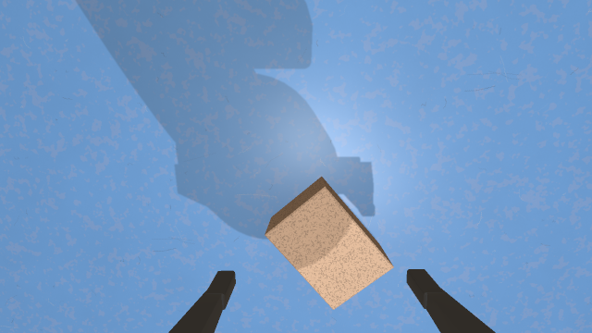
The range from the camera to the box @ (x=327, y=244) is 13.7 centimeters.
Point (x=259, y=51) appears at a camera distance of 14.8 centimeters.
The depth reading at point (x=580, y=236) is 16.0 centimeters.
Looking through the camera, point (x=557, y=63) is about 14.2 centimeters away.
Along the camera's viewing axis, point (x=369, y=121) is 15.3 centimeters out.
